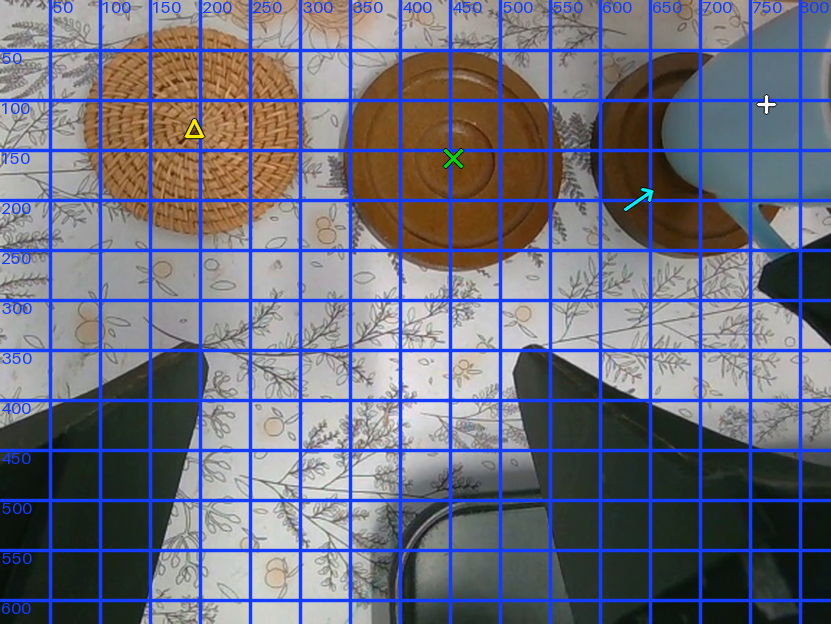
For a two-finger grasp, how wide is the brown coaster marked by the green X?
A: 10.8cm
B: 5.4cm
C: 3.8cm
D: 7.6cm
A
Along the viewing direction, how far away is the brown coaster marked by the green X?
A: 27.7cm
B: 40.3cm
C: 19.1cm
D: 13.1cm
A
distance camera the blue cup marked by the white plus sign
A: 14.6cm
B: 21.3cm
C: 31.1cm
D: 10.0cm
B
